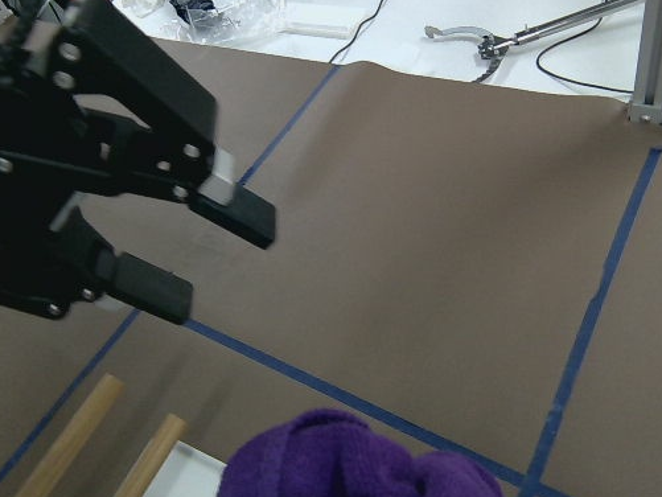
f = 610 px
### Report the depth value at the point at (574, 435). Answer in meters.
0.440 meters from the camera.

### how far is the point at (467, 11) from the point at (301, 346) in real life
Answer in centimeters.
Roughly 69.0 centimeters in a straight line.

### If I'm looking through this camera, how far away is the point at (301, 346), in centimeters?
Around 54.6 centimeters.

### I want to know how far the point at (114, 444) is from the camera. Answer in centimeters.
That's 53.5 centimeters.

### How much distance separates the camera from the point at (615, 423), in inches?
Around 17.3 inches.

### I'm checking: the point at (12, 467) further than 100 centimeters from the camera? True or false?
False

